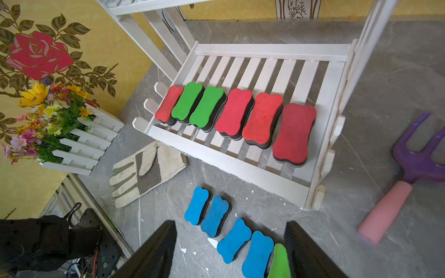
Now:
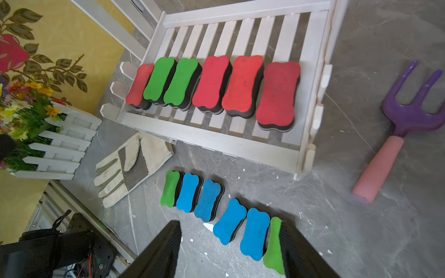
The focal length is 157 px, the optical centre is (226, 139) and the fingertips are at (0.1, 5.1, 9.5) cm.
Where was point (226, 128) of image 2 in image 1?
[242, 155]
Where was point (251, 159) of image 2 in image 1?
[264, 188]
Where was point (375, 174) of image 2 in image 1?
[382, 217]
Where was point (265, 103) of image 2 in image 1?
[281, 139]
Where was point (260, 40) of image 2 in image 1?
[281, 79]
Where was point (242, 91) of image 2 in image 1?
[261, 125]
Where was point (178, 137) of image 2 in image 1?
[198, 156]
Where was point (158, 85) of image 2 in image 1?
[186, 107]
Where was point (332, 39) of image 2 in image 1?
[347, 92]
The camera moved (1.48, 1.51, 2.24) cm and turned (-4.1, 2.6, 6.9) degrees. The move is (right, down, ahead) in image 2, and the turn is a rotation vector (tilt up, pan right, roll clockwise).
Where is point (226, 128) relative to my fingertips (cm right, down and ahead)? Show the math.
In image 1: (242, 155)
Lens distortion: small, but non-square pixels can throw off triangulation
Estimated depth ≈ 20.2 cm
Right of the camera ≈ -0.1 cm
Down from the camera ≈ -1.3 cm
Offset = (right, down, depth) − fingertips = (-0.1, -1.3, 20.2) − (0.1, 5.1, 9.5) = (-0.2, -6.4, 10.7) cm
If I closed now, would that point be between the fingertips? no
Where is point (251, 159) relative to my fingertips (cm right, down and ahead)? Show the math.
In image 1: (264, 188)
Lens distortion: small, but non-square pixels can throw off triangulation
Estimated depth ≈ 16.8 cm
Right of the camera = (x − centre x) × depth ÷ focal length = (251 − 226) × 16.8 ÷ 157 = 2.7 cm
Down from the camera = (y − centre y) × depth ÷ focal length = (159 − 139) × 16.8 ÷ 157 = 2.1 cm
Offset = (right, down, depth) − fingertips = (2.7, 2.1, 16.8) − (0.1, 5.1, 9.5) = (2.6, -3.0, 7.3) cm
If I closed now, would that point be between the fingertips? no
